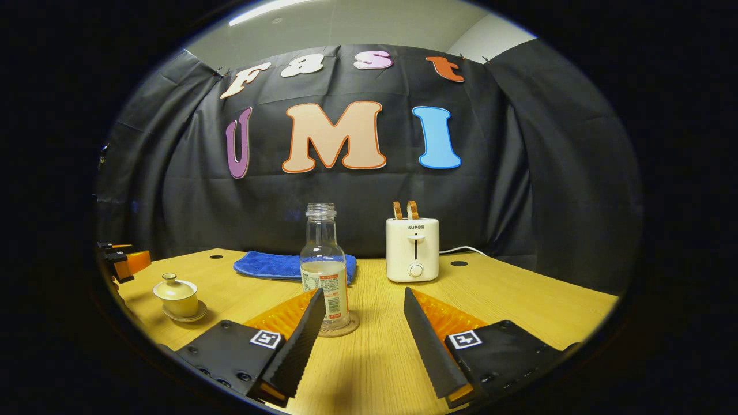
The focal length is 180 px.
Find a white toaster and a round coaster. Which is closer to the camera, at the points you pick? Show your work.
White toaster: at (412, 248), depth ≈ 38.0 cm
Round coaster: at (342, 331), depth ≈ 20.3 cm
Compare the depths: 20.3 < 38.0
Closer to the camera: round coaster
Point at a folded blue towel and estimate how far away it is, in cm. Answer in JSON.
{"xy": [271, 266], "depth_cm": 42.5}
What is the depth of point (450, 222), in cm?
61.0
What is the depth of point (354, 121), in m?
0.604
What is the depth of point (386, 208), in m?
0.617
